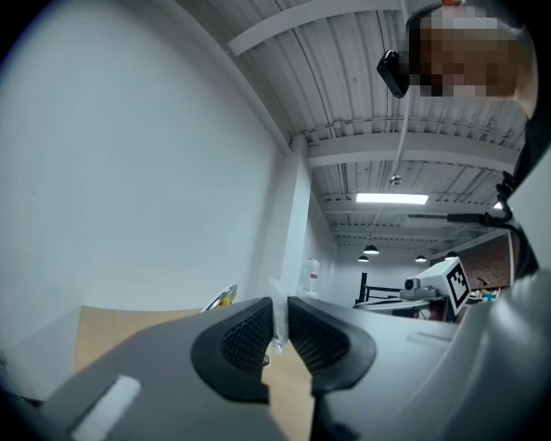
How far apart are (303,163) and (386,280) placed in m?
4.988

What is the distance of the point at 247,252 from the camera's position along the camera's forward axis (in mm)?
1194

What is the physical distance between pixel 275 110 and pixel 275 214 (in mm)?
1218

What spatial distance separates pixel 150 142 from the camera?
541 mm

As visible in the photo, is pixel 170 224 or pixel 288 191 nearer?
pixel 170 224

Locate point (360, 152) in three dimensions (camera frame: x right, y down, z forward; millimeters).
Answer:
(1035, -828, 1473)

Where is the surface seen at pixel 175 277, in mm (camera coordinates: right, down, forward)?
(-587, 333, 683)

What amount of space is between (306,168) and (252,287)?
161.8 cm

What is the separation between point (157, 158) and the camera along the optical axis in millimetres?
586

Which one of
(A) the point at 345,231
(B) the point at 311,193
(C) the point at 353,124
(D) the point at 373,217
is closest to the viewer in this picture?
(C) the point at 353,124

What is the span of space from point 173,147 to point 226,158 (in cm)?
40.8

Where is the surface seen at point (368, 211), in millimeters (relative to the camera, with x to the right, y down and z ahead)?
(2133, -220, 2881)

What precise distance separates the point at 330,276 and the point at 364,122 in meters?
4.539

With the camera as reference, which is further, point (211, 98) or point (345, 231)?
point (345, 231)

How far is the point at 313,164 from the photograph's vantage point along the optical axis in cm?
191.2

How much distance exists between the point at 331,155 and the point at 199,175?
1578 mm

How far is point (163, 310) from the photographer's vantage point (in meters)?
0.587

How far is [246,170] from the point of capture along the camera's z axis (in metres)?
1.185

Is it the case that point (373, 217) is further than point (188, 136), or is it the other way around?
point (373, 217)

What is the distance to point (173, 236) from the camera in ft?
2.269

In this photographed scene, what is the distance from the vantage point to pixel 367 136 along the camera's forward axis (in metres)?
1.491

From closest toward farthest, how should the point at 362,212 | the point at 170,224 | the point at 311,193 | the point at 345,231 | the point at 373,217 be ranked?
1. the point at 170,224
2. the point at 311,193
3. the point at 362,212
4. the point at 373,217
5. the point at 345,231

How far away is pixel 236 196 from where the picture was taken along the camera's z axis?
1092 mm
